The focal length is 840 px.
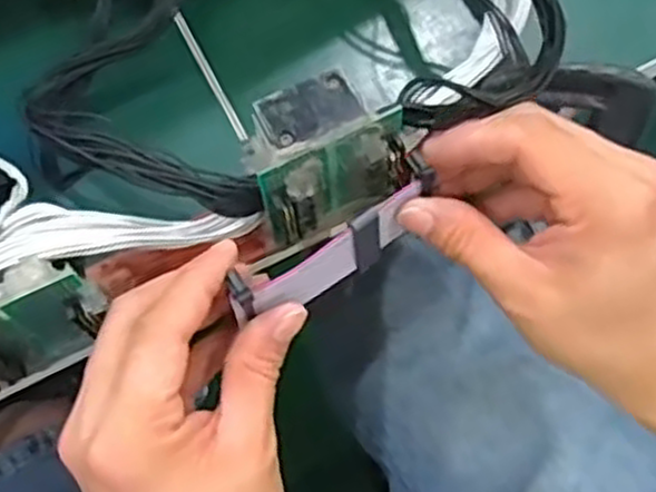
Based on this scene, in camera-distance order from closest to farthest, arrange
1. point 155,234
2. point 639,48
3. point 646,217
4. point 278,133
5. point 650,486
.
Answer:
point 646,217 → point 278,133 → point 155,234 → point 650,486 → point 639,48

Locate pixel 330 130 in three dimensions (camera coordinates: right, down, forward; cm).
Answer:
(0.1, -4.5, 32.7)

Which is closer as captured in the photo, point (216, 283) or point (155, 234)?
point (216, 283)

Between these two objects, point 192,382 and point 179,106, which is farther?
point 179,106

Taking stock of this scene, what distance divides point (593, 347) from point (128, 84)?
283 mm

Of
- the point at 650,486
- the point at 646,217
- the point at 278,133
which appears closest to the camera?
the point at 646,217

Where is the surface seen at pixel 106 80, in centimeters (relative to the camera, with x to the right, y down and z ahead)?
(-12.1, -9.0, 45.6)

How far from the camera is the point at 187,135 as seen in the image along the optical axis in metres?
0.46

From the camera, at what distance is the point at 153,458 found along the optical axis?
28.2 cm

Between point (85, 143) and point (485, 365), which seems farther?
point (485, 365)

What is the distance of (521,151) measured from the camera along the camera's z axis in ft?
1.02

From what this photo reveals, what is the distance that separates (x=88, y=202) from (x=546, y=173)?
222 millimetres

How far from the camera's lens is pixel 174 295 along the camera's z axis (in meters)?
0.30

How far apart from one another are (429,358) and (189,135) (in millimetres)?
192

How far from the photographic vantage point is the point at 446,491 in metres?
0.50

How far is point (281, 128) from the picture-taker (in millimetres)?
327

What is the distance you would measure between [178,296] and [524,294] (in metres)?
0.13

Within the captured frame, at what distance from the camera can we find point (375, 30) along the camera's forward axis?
0.43 metres

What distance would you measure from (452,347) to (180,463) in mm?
238

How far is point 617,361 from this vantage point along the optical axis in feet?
1.05

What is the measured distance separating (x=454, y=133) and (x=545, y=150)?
0.04 metres

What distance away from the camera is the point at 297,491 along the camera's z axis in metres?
1.11

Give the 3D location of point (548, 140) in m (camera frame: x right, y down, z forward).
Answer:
(0.081, -0.038, 0.306)
